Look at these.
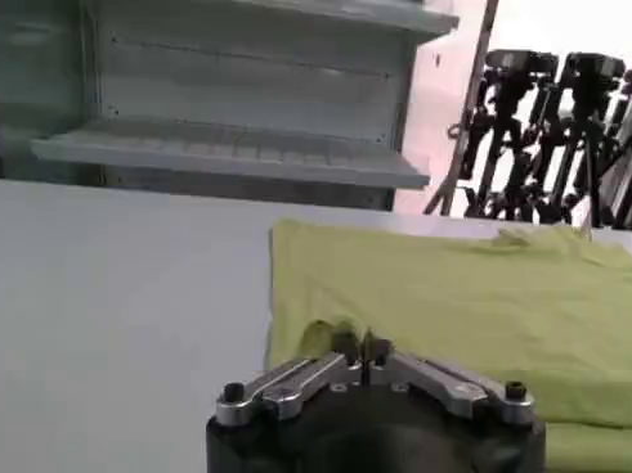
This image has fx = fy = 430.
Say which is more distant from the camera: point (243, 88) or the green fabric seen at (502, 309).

point (243, 88)

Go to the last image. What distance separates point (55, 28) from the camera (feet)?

3

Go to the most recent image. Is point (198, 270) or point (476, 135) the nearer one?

point (198, 270)

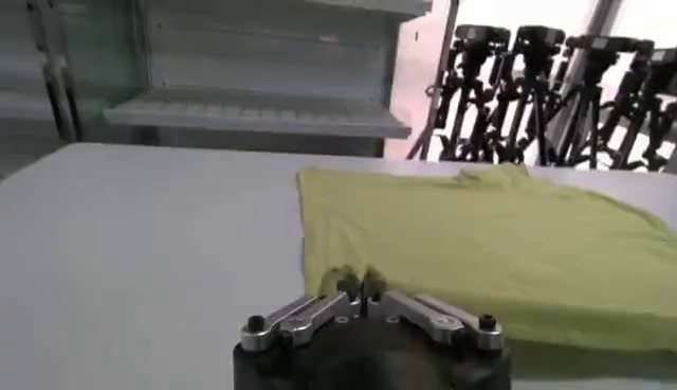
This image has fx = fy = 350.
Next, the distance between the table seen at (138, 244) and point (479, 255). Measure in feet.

1

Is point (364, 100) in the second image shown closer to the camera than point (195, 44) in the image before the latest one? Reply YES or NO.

NO.

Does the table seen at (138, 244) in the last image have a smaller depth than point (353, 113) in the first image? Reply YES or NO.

YES.

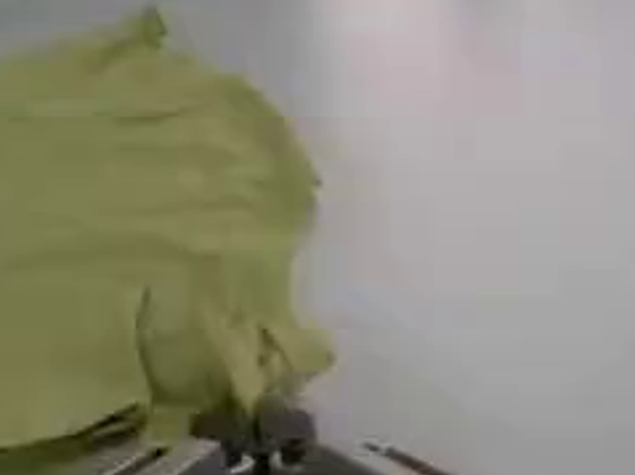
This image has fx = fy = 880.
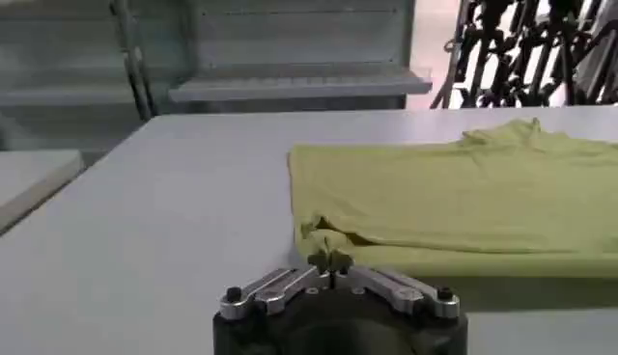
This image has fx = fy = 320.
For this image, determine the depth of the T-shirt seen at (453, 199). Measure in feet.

1

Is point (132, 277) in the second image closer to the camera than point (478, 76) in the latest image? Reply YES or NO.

YES.

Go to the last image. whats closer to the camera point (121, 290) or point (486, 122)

point (121, 290)

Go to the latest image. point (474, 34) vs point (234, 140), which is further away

point (474, 34)

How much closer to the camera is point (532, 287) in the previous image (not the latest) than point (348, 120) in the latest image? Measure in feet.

1

